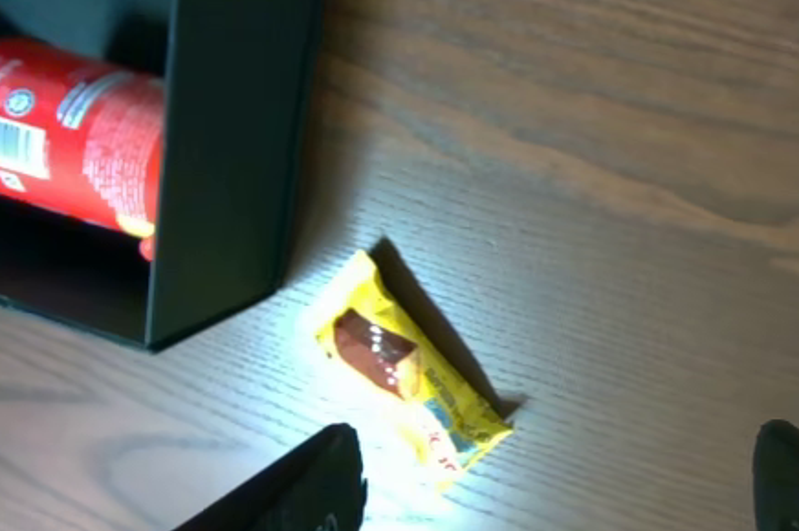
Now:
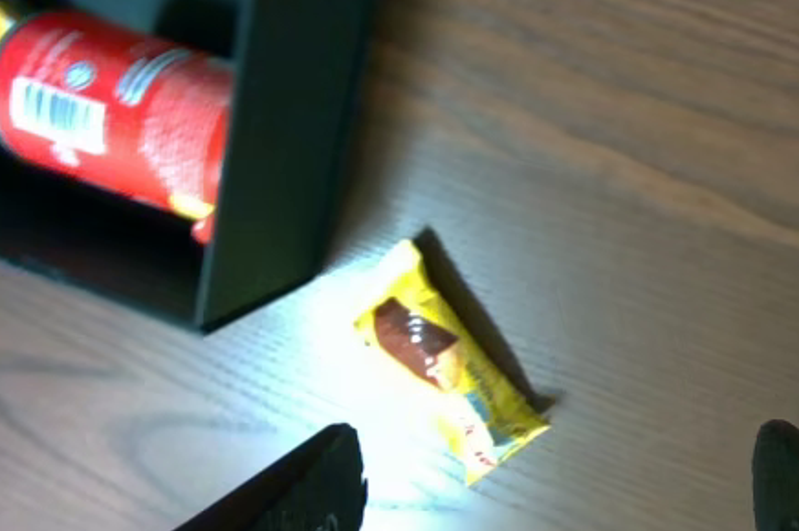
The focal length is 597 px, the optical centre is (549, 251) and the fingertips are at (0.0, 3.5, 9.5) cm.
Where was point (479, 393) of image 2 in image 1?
[440, 400]
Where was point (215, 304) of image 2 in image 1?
[162, 322]
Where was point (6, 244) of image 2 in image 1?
out of view
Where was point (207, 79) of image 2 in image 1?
[147, 99]
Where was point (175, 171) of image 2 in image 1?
[116, 192]
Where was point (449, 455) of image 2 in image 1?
[416, 463]
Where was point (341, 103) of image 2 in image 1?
[291, 114]
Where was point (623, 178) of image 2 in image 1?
[572, 179]
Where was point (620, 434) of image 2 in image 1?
[586, 436]
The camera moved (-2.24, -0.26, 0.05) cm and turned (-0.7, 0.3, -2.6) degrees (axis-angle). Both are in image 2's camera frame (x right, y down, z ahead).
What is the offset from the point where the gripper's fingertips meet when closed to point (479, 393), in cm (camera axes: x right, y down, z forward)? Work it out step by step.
In image 1: (440, 400)
Lens distortion: small
Corrected for the turn = (440, 400) rotated by (0.7, -0.3, 2.6) degrees = (431, 387)
Disparity in x = 431 − 479 = -48 px
Pixels from centre = 431 − 549 = -118 px
Depth = (focal length × move right − pixels from centre × move ahead) / disparity = (597 × (-2.24) − (-118) × 0.05) / (-48) = (-1337.28 − (-5.9)) / (-48) = -1331.38 / (-48) = 27.7 cm
Right of the camera = (x − centre x) × depth / focal length = (479 − 549) × 27.7 / 597 = -3.2 cm
Down from the camera = (y − centre y) × depth / focal length = (393 − 251) × 27.7 / 597 = 6.6 cm
From the fingertips = (right, down, depth) − fingertips = (-3.2, 6.6, 27.7) − (0.0, 3.5, 9.5) = (-3.2, 3.1, 18.2) cm
Between the fingers? no
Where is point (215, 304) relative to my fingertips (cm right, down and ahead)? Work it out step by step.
In image 1: (162, 322)
Lens distortion: small
Corrected for the turn = (162, 322) rotated by (0.7, -0.3, 2.6) degrees = (155, 297)
Disparity in x = 155 − 215 = -60 px
Pixels from centre = 155 − 549 = -394 px
Depth = (focal length × move right − pixels from centre × move ahead) / disparity = (597 × (-2.24) − (-394) × 0.05) / (-60) = (-1337.28 − (-19.7)) / (-60) = -1317.58 / (-60) = 22.0 cm
Right of the camera = (x − centre x) × depth / focal length = (215 − 549) × 22.0 / 597 = -12.3 cm
Down from the camera = (y − centre y) × depth / focal length = (304 − 251) × 22.0 / 597 = 2.0 cm
From the fingertips = (right, down, depth) − fingertips = (-12.3, 2.0, 22.0) − (0.0, 3.5, 9.5) = (-12.3, -1.5, 12.5) cm
Between the fingers? no
